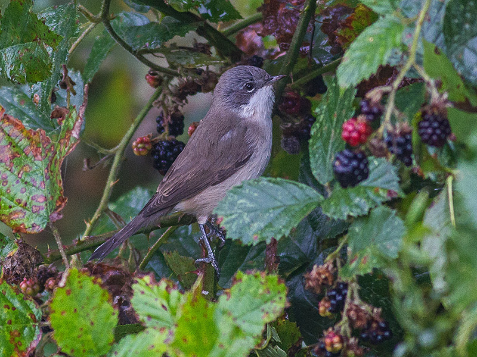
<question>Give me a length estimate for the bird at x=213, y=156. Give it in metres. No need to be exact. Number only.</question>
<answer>0.14</answer>
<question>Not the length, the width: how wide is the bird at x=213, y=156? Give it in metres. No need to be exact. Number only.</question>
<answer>0.04</answer>
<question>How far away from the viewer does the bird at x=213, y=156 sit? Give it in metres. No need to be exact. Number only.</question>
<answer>0.44</answer>
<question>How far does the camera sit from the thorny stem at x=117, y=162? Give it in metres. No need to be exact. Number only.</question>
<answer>0.37</answer>
